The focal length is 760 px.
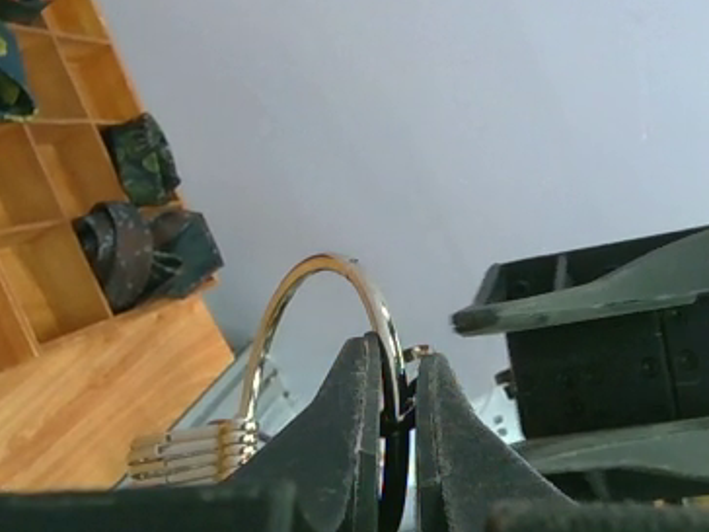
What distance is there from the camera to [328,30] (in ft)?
2.501

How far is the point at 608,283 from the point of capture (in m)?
0.198

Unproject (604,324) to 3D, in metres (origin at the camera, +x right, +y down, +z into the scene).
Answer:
(0.081, 0.019, 0.242)

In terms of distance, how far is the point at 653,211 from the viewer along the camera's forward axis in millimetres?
739

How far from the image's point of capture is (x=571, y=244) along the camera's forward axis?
76.8cm

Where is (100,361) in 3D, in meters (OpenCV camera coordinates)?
(-0.213, 0.080, 0.651)

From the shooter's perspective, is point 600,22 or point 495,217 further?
point 495,217

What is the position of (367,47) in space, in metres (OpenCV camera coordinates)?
(0.013, -0.217, 0.759)

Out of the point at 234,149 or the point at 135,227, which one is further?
the point at 234,149

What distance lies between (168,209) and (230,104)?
16.7 centimetres

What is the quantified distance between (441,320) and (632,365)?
590mm

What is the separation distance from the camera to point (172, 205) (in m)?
0.722

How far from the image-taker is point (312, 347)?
883 millimetres

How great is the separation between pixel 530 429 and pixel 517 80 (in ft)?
1.798

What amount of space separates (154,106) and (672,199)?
546 mm

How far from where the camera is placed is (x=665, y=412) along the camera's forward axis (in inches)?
9.20

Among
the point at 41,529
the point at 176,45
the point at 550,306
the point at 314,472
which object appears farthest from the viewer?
the point at 176,45

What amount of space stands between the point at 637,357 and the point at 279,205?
24.62 inches

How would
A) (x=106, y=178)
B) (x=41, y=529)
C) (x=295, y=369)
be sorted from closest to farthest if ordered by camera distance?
(x=41, y=529) < (x=106, y=178) < (x=295, y=369)

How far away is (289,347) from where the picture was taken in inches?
35.08

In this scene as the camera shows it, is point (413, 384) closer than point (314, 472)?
No

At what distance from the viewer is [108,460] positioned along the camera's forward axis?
61.5cm

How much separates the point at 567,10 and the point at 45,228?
1.624 ft
